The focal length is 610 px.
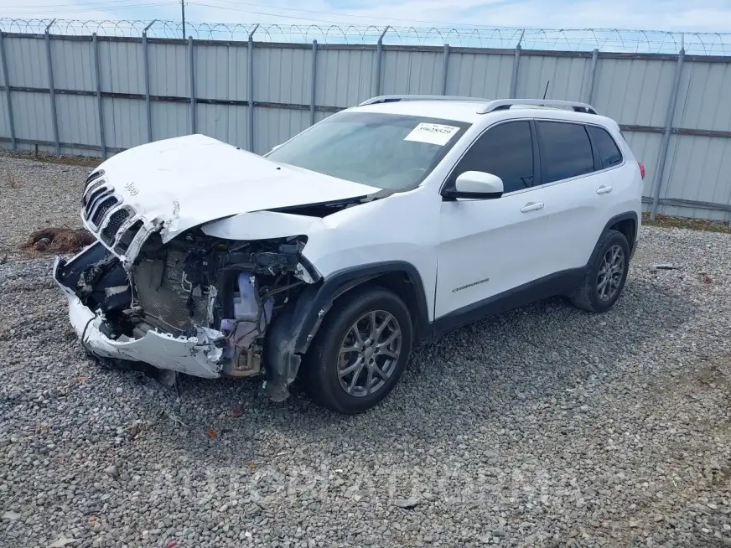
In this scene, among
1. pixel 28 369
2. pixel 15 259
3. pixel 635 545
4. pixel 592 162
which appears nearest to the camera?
pixel 635 545

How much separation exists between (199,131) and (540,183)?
442 inches

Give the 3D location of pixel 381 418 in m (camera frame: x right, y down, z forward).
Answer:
(0.10, 0.93, 3.96)

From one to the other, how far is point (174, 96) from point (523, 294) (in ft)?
39.8

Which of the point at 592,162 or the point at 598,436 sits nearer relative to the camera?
the point at 598,436

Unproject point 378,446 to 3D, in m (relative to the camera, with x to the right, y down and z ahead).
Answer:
(0.08, 1.03, 3.67)

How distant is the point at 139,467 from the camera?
10.9 ft

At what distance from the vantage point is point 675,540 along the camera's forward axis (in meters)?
2.99

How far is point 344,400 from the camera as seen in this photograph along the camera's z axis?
3801 millimetres

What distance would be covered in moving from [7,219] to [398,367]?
23.5 feet

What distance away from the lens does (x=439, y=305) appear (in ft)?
13.7

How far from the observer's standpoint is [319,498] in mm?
3196

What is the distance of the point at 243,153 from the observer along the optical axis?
438 centimetres

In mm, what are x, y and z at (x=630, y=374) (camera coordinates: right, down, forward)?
(2046, 779, 4737)

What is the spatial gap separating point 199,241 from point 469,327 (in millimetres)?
2737

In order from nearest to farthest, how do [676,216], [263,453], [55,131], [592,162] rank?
[263,453] < [592,162] < [676,216] < [55,131]

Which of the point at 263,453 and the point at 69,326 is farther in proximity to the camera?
the point at 69,326

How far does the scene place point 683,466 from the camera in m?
3.61

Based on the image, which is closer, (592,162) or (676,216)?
(592,162)

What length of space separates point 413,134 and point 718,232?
27.3ft

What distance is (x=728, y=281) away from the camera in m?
7.25

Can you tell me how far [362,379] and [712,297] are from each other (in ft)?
15.2

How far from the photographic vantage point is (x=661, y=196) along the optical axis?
11704 mm
